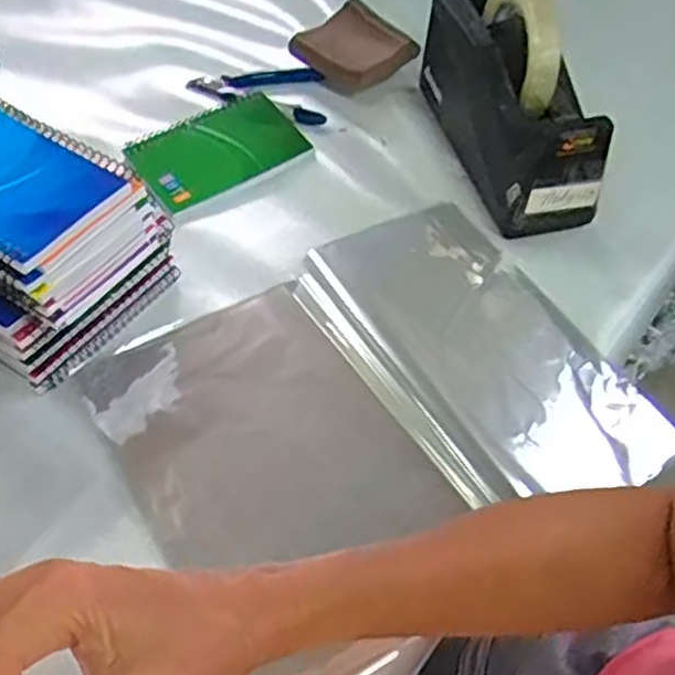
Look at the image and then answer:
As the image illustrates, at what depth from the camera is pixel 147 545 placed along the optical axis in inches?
16.51

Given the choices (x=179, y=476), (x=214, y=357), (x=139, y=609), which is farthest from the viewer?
(x=214, y=357)

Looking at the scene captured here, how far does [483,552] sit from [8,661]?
19.2 cm

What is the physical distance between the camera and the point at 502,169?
1.905ft

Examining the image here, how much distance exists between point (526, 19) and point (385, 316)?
243 mm

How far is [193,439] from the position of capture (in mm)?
470

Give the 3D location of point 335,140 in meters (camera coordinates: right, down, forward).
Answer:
(-0.002, -0.163, 0.650)

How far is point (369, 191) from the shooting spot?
0.62 m

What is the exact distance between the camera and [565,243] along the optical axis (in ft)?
1.94

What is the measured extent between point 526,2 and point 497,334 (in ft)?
0.80

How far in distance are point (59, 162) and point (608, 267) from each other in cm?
39.9

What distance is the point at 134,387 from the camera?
0.49 meters

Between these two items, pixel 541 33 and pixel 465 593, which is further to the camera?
pixel 541 33

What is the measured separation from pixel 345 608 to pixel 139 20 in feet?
2.13

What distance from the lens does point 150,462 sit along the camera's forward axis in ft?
1.49

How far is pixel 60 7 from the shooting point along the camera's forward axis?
0.76 m

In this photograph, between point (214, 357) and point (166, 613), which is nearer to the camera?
point (166, 613)

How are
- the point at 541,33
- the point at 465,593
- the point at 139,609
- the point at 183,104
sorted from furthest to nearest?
the point at 183,104 > the point at 541,33 > the point at 465,593 > the point at 139,609

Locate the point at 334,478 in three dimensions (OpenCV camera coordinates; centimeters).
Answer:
(-0.2, 8.8, 46.5)

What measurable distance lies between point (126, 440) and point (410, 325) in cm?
19.9

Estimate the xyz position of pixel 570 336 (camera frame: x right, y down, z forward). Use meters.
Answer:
(0.163, 0.000, 0.531)

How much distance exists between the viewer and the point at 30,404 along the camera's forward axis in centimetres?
47.3

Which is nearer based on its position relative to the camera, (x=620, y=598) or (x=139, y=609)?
(x=139, y=609)
